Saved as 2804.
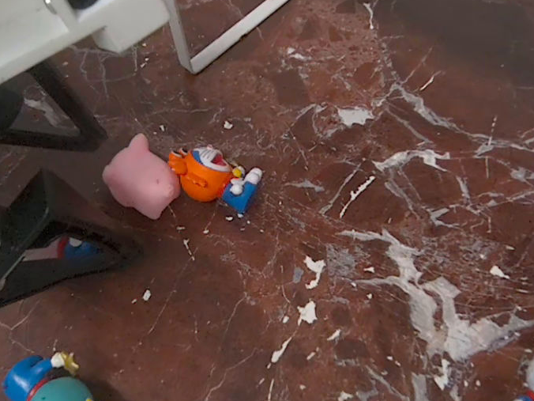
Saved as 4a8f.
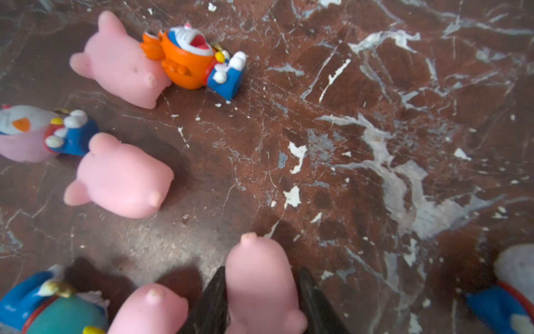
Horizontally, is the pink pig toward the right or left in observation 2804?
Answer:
left
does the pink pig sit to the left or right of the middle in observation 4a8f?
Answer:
left
